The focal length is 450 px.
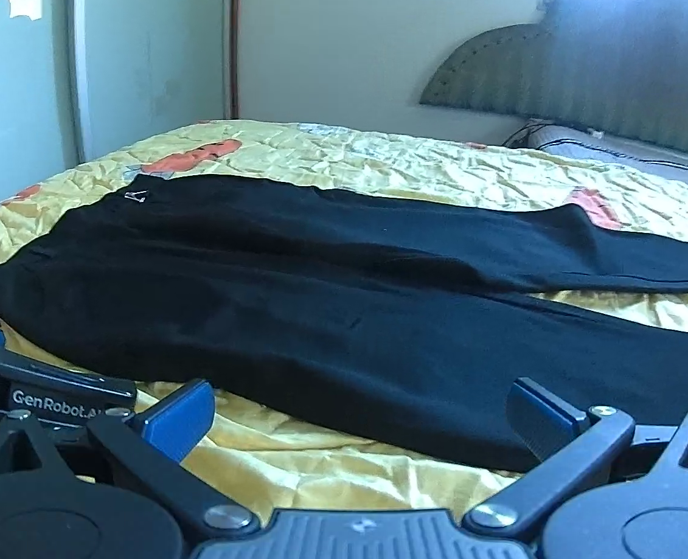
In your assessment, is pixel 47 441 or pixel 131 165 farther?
pixel 131 165

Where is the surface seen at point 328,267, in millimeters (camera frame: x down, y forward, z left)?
(-10, 383, 13)

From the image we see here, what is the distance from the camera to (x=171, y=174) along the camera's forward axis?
606 mm

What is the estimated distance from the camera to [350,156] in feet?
2.35

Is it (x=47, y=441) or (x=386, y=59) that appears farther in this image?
(x=386, y=59)

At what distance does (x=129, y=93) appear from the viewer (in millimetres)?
1186

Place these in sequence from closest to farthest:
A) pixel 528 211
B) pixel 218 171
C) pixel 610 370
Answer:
pixel 610 370
pixel 528 211
pixel 218 171

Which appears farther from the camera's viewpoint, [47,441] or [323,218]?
[323,218]

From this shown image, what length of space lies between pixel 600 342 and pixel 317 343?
205mm

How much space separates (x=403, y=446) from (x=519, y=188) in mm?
497

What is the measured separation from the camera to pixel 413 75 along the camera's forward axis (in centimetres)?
150.9

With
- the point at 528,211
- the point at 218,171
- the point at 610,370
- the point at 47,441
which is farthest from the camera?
the point at 218,171

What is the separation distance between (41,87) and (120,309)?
954 millimetres

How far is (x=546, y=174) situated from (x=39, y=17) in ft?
3.90

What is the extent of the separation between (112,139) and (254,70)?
74.4 cm

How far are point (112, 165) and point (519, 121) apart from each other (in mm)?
1322

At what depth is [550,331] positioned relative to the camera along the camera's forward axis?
30.9 centimetres

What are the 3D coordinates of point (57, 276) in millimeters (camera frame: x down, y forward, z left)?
(-2, 338, 248)

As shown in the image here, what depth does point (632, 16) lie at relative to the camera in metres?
1.12

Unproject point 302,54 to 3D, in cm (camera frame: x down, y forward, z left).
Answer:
(-86.4, 160.0, 16.8)

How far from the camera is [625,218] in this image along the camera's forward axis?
536 millimetres

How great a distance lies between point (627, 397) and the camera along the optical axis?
0.800 ft

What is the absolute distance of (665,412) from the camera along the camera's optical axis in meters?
0.23
